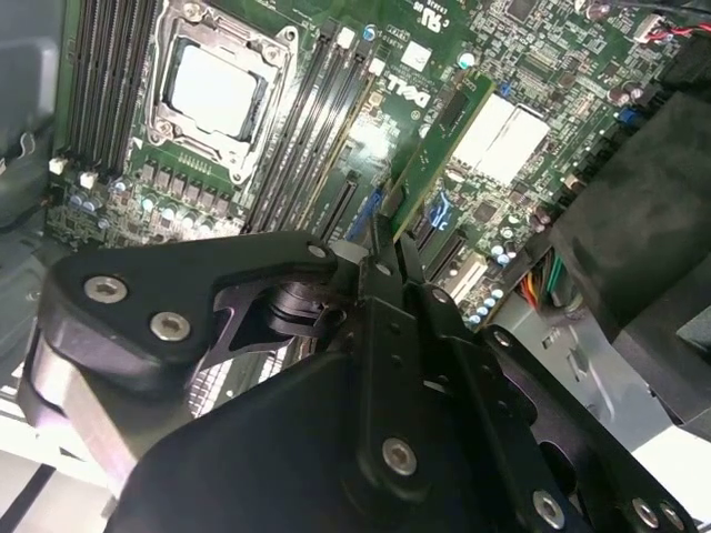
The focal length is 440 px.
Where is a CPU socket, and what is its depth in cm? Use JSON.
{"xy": [223, 74], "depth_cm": 24.8}
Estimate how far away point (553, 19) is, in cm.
22.6
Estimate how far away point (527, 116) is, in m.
0.246
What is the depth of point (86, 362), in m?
0.069
